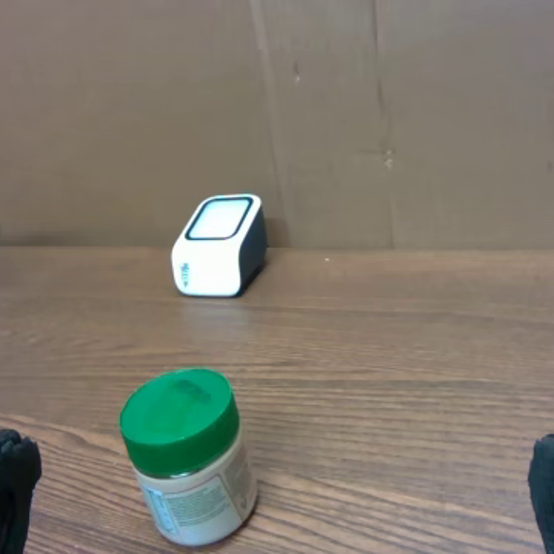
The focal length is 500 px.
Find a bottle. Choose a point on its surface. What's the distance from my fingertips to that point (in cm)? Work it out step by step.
Where the fingertips would meet: pixel (291, 458), depth ~ 9.5 cm
Bottle: pixel (179, 417), depth ~ 27.3 cm
Forward = object depth - fingertip depth = 27.3 - 9.5 = 17.8 cm
Right of the fingertips ~ -6.2 cm
Down from the fingertips ~ 4.4 cm
Straight-line distance = sqrt(forward**2 + right**2 + down**2) = sqrt(17.8**2 + (-6.2)**2 + 4.4**2) = 19.4 cm
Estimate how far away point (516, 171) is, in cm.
54.9
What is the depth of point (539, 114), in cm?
51.6
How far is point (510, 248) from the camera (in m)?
0.589
